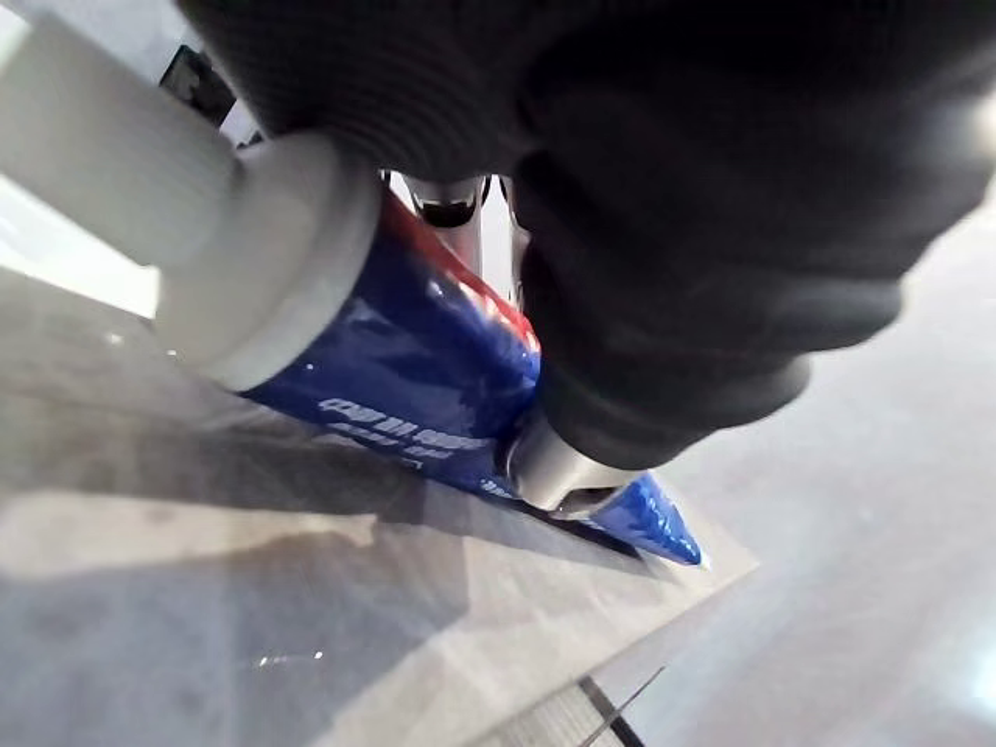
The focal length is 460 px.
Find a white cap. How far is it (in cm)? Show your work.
Pixel: (101, 143)
Edge pixels: (64, 213), (149, 88)
Span in the image = √((149 - 64)² + (213 - 88)²) = 151 px
True span ≈ 1.8 cm
Distance from the camera = focal length × true span / span in the image = 460 × 1.8 / 151 = 5.5 cm
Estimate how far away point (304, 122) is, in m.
0.065
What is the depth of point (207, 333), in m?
0.067
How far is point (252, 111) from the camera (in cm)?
6.6
